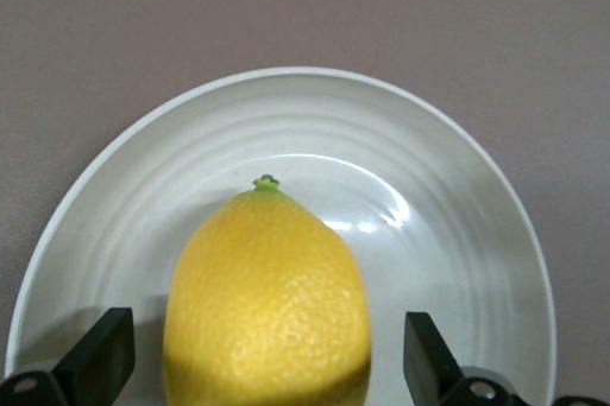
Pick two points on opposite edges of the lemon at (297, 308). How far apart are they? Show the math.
True size ≈ 5.7 cm
Opposite edges: (167, 308), (369, 308)
Apparent size = 369 - 167 = 202 px
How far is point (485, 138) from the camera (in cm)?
21.9
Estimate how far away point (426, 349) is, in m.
0.126
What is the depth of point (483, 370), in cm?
11.6
